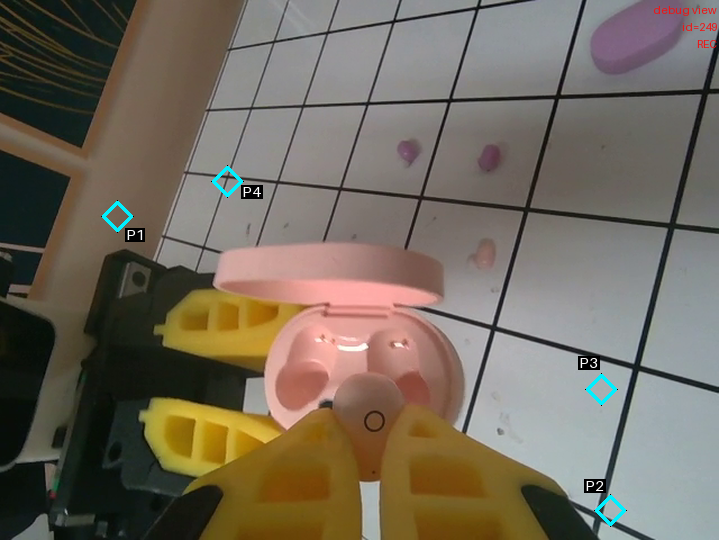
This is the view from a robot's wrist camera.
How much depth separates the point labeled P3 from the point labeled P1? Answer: 362 mm
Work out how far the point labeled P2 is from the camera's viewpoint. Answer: 283 mm
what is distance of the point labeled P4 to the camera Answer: 593 mm
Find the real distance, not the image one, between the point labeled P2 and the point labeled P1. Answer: 692 mm
